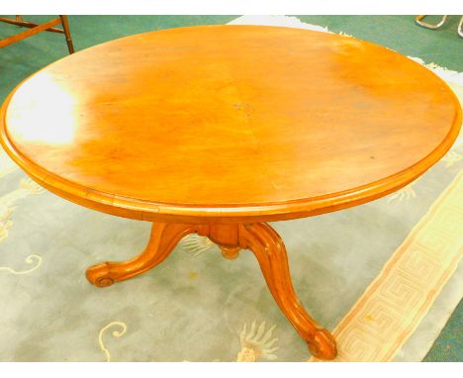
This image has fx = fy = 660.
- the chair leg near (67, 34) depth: 9.8 feet
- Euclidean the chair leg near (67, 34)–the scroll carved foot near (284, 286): 5.8 feet
